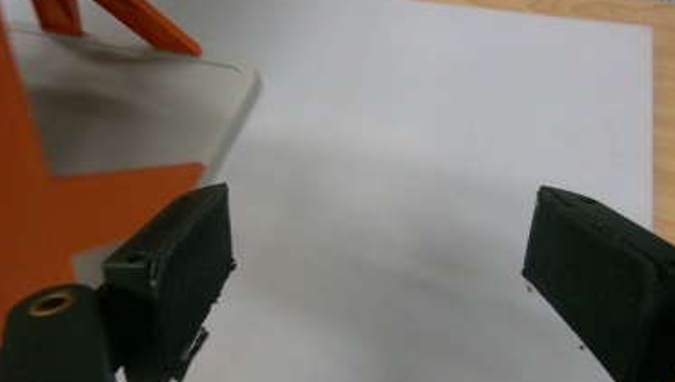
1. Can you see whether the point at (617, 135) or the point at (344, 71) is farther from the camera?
point at (344, 71)
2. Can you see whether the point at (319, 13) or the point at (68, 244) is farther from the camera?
point at (319, 13)
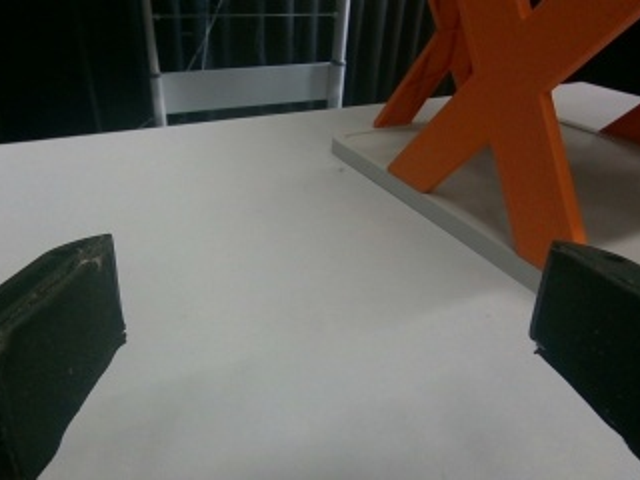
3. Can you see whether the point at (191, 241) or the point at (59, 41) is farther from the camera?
point at (59, 41)
